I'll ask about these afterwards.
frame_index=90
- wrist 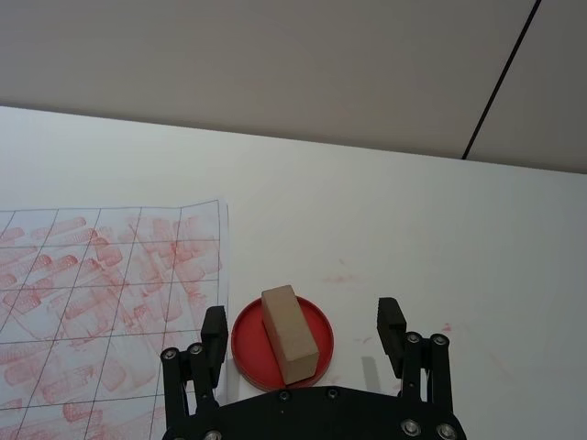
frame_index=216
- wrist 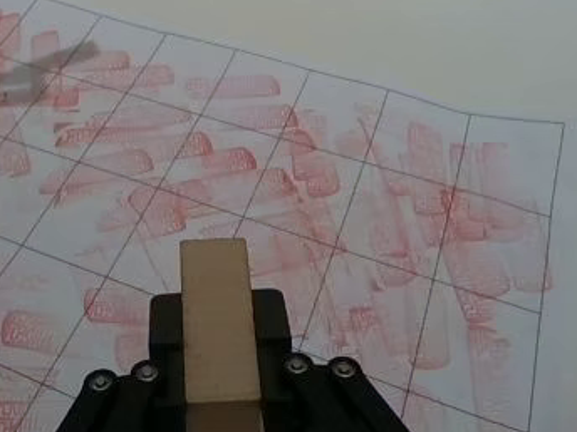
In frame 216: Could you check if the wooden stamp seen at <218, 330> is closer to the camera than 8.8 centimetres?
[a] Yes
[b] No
b
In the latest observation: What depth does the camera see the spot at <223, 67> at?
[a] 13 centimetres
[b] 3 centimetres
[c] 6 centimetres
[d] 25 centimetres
d
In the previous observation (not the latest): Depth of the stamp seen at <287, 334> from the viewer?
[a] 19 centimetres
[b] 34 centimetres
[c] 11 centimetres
a
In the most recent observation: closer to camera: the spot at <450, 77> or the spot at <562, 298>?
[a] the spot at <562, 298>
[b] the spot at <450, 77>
a
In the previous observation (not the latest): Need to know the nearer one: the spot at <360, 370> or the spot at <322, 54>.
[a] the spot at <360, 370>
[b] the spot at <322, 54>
a
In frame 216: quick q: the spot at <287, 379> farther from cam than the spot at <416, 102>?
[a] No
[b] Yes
a
